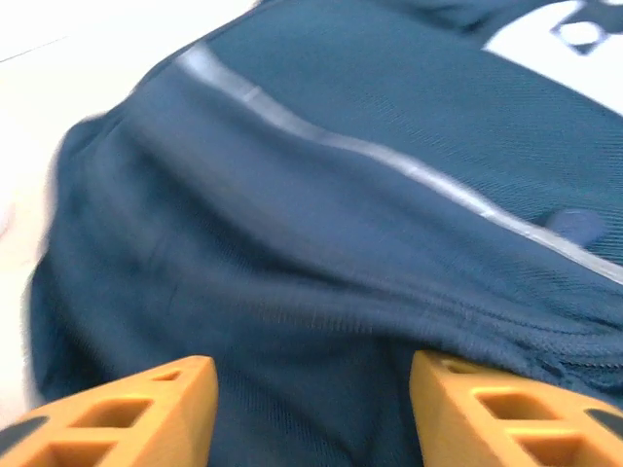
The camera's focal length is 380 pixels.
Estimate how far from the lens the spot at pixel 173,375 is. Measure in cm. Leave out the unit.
8.1

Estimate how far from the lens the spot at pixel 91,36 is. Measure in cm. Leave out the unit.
35.4

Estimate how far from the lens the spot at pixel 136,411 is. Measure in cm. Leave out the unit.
7.2

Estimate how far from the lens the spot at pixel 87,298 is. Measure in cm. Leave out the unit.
16.2

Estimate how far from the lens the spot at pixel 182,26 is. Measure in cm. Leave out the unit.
35.2

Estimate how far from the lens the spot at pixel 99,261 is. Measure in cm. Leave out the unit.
16.7

